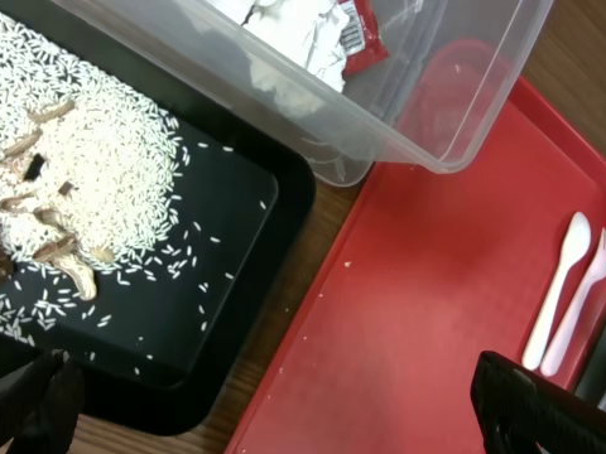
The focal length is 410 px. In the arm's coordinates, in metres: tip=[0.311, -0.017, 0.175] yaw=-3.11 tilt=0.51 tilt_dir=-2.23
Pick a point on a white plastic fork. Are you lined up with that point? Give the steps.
White plastic fork: at (597, 271)
Where the gripper would land: (181, 260)
Gap right in the picture ≈ 0.400 m
Gap up in the picture ≈ -0.027 m
Picture right, in the arm's axes = (cos(yaw), sin(yaw)) = (cos(-3.11), sin(-3.11)) = (-1.000, -0.032)
Picture up, in the arm's axes = (-sin(yaw), cos(yaw)) = (0.032, -1.000)
Move = gap right * picture right + gap up * picture up = 0.400 * (-1.000, -0.032) + (-0.027) * (0.032, -1.000) = (-0.401, 0.014) m
New position = tip + move = (0.311, -0.017) + (-0.401, 0.014) = (-0.090, -0.003) m
Length of the move = sqrt((-0.401)^2 + 0.014^2) = 0.401 m
Lined up (within 0.02 m)? 0.401 >= 0.02, so no
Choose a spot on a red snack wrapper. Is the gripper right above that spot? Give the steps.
Red snack wrapper: at (361, 43)
Where the gripper would land: (181, 260)
Gap right in the picture ≈ 0.121 m
Gap up in the picture ≈ 0.149 m
Picture right, in the arm's axes = (cos(yaw), sin(yaw)) = (cos(-3.11), sin(-3.11)) = (-1.000, -0.032)
Picture up, in the arm's axes = (-sin(yaw), cos(yaw)) = (0.032, -1.000)
Move = gap right * picture right + gap up * picture up = 0.121 * (-1.000, -0.032) + 0.149 * (0.032, -1.000) = (-0.116, -0.153) m
New position = tip + move = (0.311, -0.017) + (-0.116, -0.153) = (0.195, -0.170) m
Length of the move = sqrt((-0.116)^2 + (-0.153)^2) = 0.192 m
Lined up (within 0.02 m)? 0.192 >= 0.02, so no
